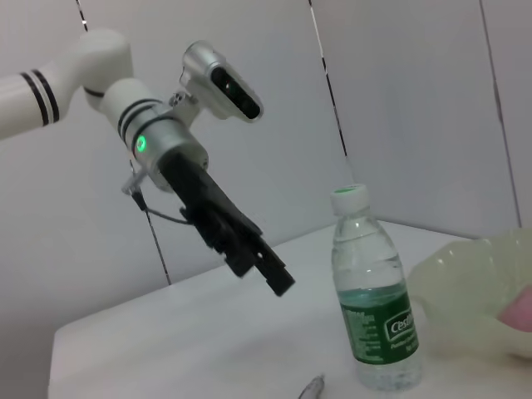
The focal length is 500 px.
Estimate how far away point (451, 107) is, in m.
0.69
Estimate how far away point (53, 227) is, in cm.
84.8
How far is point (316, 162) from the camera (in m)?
0.98
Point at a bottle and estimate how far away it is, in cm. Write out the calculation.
Location: (375, 321)
Opposite edges: (337, 296), (405, 281)
Size in pixels = √((405 - 337)² + (296 - 281)²) = 70 px
True size ≈ 5.9 cm
Depth = focal length · true size / size in pixels = 500 · 5.9 / 70 = 42.1 cm
